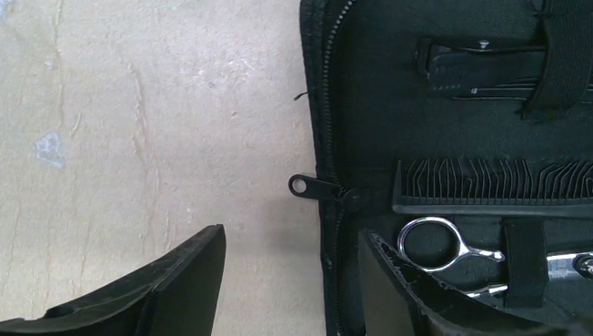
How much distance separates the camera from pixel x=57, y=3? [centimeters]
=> 17.7 cm
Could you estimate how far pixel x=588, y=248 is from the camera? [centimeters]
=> 15.3 cm
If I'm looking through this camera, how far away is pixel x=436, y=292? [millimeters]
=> 84 mm
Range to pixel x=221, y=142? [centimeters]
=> 17.8 cm
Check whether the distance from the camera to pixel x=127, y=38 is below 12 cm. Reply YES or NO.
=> NO
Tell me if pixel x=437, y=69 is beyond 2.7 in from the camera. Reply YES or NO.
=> YES
